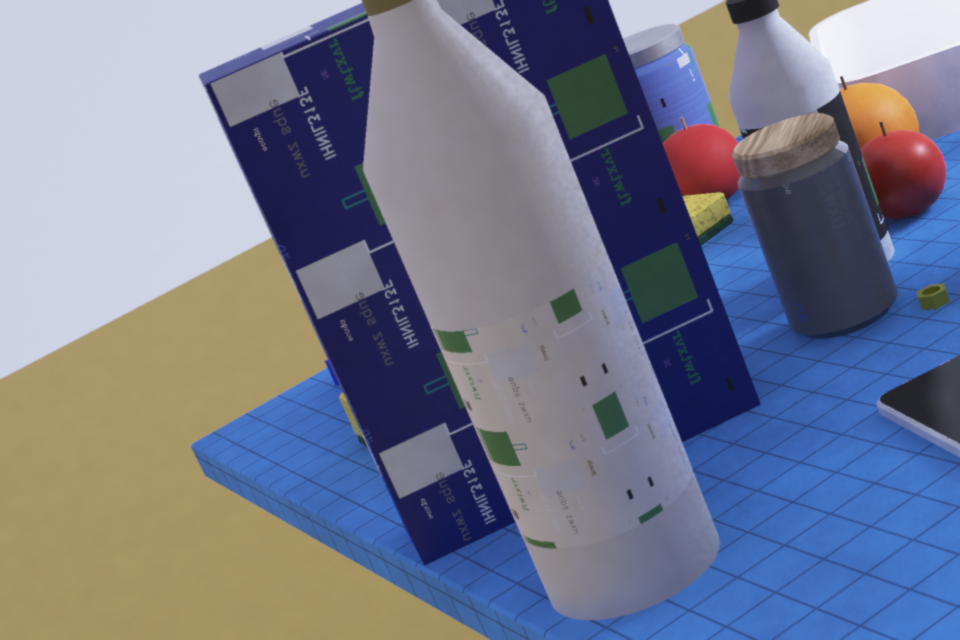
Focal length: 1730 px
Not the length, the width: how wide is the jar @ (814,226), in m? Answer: Best guess: 0.06 m.
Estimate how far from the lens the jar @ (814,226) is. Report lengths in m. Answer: I'd say 0.98 m.
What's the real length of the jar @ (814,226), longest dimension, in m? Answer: 0.13 m.
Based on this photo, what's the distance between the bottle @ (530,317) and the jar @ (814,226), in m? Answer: Roughly 0.28 m in a straight line.
